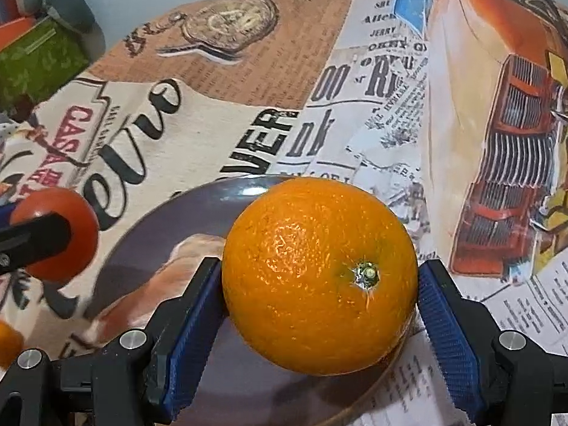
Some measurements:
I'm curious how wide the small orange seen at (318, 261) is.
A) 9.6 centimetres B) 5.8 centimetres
B
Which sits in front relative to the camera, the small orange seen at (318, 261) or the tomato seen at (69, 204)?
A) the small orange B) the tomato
A
